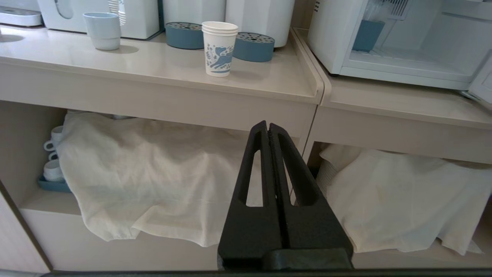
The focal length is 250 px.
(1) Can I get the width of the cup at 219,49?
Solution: About 0.060 m.
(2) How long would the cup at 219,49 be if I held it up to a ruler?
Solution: About 0.114 m.
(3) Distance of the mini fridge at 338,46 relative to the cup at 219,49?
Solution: About 0.280 m.
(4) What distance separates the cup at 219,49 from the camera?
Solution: About 0.504 m.
